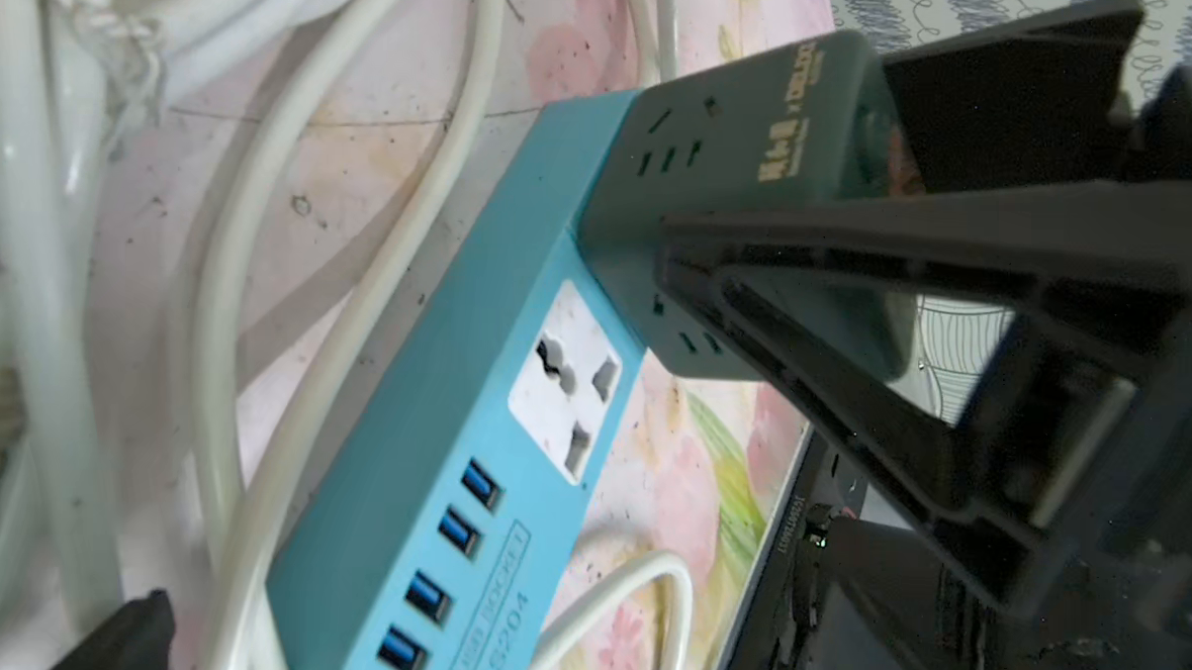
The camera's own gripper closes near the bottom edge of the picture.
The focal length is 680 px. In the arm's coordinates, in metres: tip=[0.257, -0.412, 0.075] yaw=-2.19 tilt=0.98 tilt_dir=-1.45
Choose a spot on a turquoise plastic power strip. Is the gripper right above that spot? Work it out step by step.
Turquoise plastic power strip: at (416, 577)
Where the gripper would land: (335, 572)
Error right in the image ≈ 0.011 m
Error up in the image ≈ -0.002 m
Image right, in the arm's axes = (cos(yaw), sin(yaw)) = (cos(-2.19), sin(-2.19)) = (-0.580, -0.814)
Image up, in the arm's axes = (-sin(yaw), cos(yaw)) = (0.814, -0.580)
Move = error right * image right + error up * image up = 0.011 * (-0.580, -0.814) + (-0.002) * (0.814, -0.580) = (-0.008, -0.008) m
New position = tip + move = (0.257, -0.412) + (-0.008, -0.008) = (0.249, -0.420) m
Distance to move = sqrt((-0.008)^2 + (-0.008)^2) = 0.011 m
Lined up (within 0.02 m)? 0.011 < 0.02, so yes
